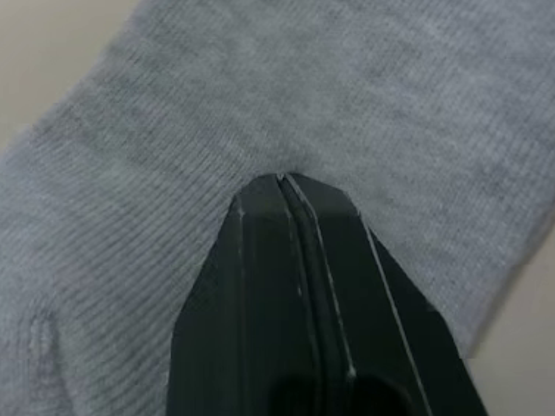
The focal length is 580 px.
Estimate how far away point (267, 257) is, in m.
0.069
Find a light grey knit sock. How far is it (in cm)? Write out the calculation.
Location: (421, 6)
Edge pixels: (141, 6), (502, 283)
Size in the image = sqrt((502 - 141)**2 + (283 - 6)**2) = 455 px
True size ~ 7.0 cm
Depth = focal length * true size / size in the image = 580 * 7.0 / 455 = 8.9 cm
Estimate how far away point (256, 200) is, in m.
0.076
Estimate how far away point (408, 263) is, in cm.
8.4
